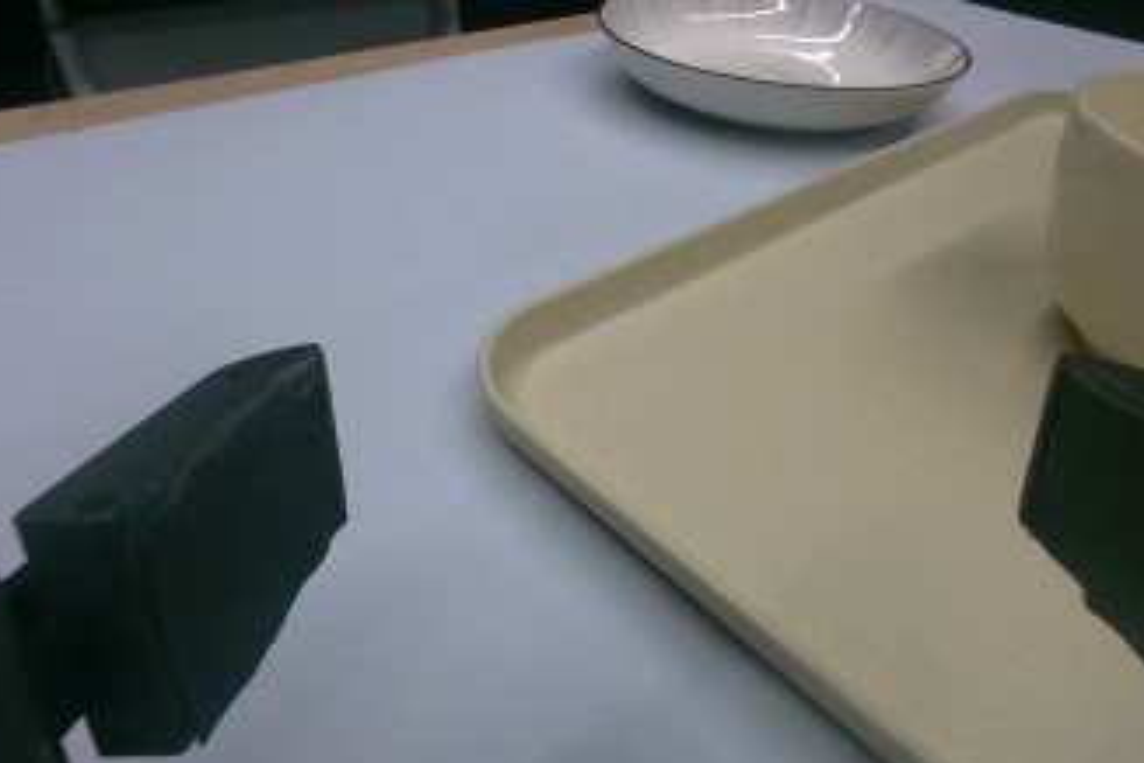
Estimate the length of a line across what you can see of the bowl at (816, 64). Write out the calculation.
Real size ≈ 16.4 cm
Edges: (624, 64), (967, 64)
Size in pixels = 967 − 624 = 343 px
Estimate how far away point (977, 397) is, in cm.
20.8
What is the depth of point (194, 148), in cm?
29.8
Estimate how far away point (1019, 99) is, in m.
0.374
